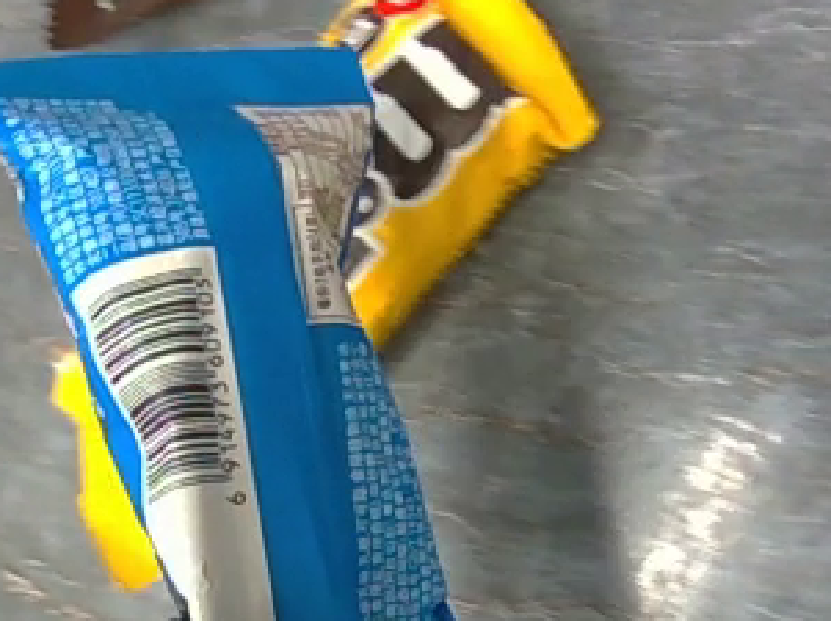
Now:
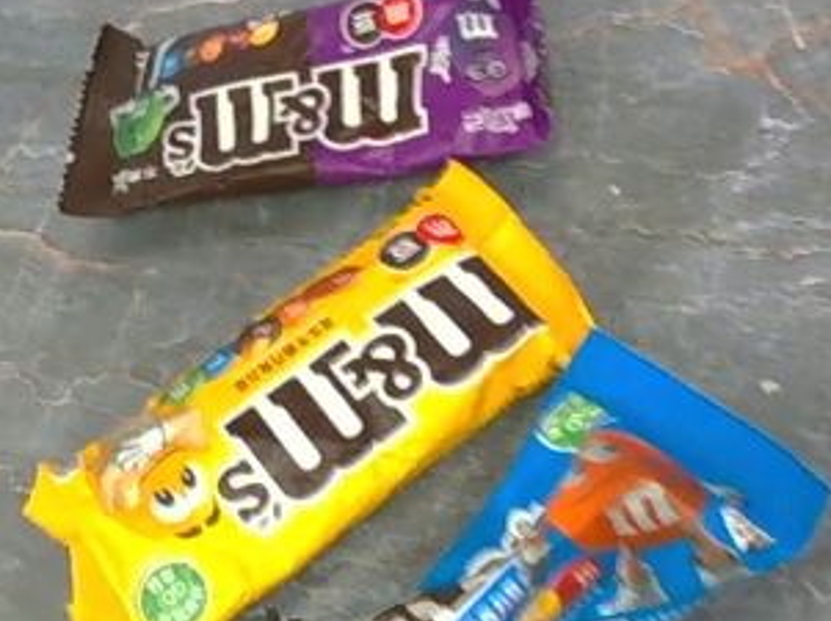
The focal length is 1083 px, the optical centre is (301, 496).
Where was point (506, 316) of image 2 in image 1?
[471, 97]
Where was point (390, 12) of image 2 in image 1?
out of view
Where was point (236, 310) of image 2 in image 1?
hidden
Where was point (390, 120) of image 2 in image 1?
out of view
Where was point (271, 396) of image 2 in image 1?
hidden
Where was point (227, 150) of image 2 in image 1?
out of view
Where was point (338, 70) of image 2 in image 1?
out of view
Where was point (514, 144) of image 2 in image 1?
out of view
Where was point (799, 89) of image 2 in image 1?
out of view
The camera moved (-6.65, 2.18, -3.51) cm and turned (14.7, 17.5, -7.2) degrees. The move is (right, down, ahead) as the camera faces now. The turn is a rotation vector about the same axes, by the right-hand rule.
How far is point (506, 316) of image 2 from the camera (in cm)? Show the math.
Same point in image 1: (471, 97)
Lens distortion: small
Corrected for the turn = (471, 97) rotated by (-14.7, -17.5, 7.2) degrees = (165, 396)
Disparity in x = 165 - 506 = -341 px
Pixels from centre = 165 - 301 = -136 px
Depth = (focal length * move right - pixels from centre * move ahead) / disparity = (1083 * (-6.65) - (-136) * (-3.51)) / (-341) = (-7201.95 - 477.36) / (-341) = -7679.31 / (-341) = 22.5 cm
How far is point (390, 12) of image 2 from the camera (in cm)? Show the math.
Same point in image 1: out of view, so can't triangulate
Estimated depth ≈ 26.8 cm
